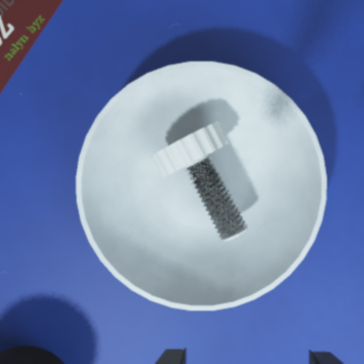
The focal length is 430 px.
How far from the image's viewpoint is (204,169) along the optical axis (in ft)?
0.865

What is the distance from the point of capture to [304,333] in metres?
0.308

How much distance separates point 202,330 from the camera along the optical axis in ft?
1.024

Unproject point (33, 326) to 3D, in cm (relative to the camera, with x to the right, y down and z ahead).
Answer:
(-10.6, 10.4, 31.9)

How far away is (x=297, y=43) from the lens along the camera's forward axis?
0.957ft

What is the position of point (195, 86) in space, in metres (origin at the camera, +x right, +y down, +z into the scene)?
(0.009, -0.061, 0.272)

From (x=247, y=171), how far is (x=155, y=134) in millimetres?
68

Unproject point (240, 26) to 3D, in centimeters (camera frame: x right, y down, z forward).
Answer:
(4.0, -10.7, 29.3)

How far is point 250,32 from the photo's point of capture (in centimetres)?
29.3

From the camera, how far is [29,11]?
302mm

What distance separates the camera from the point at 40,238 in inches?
12.34

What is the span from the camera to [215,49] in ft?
0.969

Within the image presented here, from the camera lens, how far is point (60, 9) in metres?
0.300
